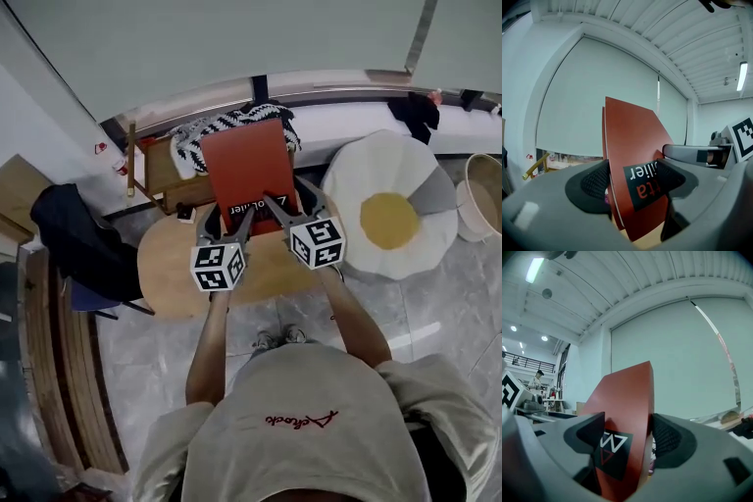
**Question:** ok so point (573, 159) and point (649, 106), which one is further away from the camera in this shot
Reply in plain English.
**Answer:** I think point (649, 106).

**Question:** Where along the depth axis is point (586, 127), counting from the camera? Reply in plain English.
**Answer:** 0.796 m or so.

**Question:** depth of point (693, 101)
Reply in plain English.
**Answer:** Point (693, 101) sits about 2.101 m away.

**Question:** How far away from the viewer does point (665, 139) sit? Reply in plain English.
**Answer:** I'd say 0.133 m.

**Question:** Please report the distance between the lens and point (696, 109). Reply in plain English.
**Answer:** The camera is 2.325 m from point (696, 109).

